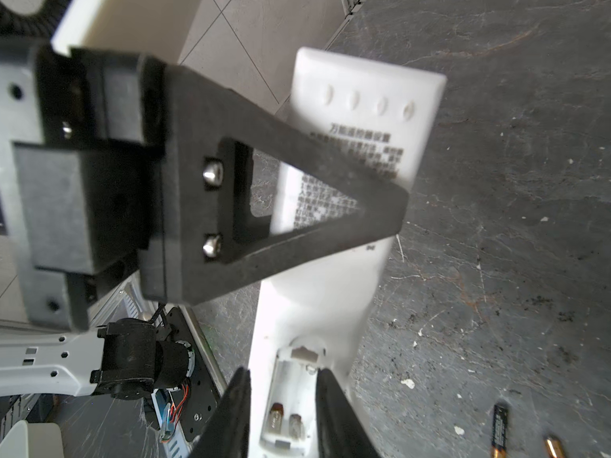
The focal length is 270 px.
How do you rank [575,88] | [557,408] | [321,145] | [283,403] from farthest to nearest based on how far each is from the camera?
[575,88] > [557,408] > [283,403] > [321,145]

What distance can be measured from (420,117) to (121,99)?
0.084 m

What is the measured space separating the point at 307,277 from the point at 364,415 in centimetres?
26.2

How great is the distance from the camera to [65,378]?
272mm

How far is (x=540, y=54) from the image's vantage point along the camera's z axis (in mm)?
374

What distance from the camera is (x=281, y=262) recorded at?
9.0 centimetres

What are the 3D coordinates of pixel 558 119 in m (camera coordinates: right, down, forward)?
(0.291, -0.119, 0.335)

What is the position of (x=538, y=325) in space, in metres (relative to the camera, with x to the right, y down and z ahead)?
(0.219, 0.086, 0.272)

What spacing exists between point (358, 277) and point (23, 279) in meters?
0.101

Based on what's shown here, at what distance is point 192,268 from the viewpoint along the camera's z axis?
79mm

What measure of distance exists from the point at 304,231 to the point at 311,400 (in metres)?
0.081

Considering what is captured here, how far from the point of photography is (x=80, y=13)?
0.069 m

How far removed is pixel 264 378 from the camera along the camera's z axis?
12.2 cm

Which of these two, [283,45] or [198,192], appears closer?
[198,192]

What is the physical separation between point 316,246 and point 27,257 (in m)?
0.077

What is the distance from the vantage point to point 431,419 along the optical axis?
0.911ft

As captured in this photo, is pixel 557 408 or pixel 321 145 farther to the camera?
pixel 557 408

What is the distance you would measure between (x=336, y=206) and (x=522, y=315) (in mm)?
286

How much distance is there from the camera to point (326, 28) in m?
0.653

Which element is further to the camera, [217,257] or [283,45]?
[283,45]

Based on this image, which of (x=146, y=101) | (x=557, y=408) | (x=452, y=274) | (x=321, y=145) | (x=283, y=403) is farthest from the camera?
(x=452, y=274)

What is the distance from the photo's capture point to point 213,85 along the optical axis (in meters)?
0.067

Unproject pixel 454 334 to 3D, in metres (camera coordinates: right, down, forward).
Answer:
(0.156, 0.105, 0.297)
